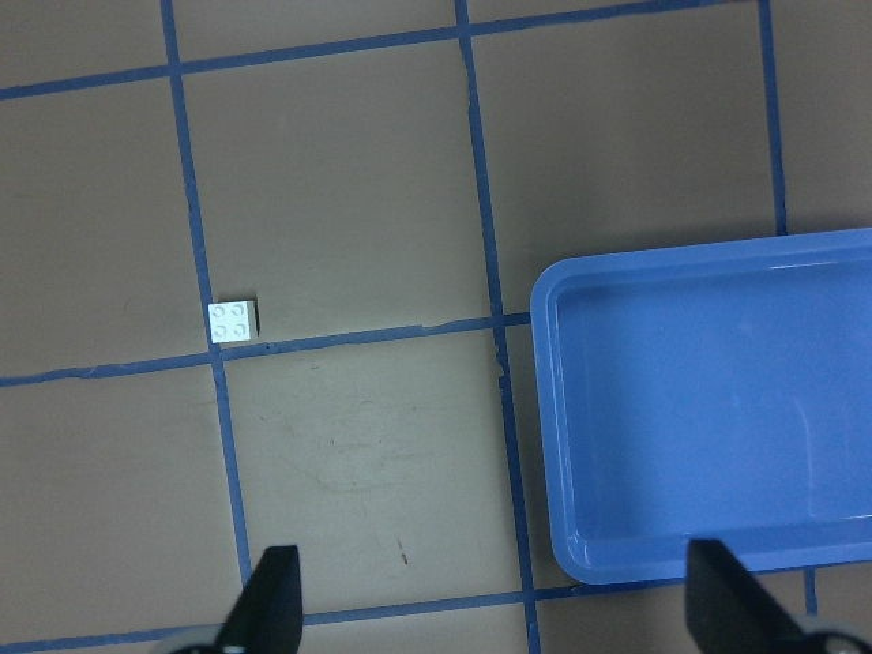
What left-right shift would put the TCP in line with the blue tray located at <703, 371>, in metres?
Measured sideways from the fingers, the position of the blue tray located at <703, 371> is 0.205 m to the right.
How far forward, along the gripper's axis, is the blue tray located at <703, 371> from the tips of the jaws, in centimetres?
Looking down the gripper's axis, the fingertips are behind the blue tray located at <703, 371> by 37.0 cm.
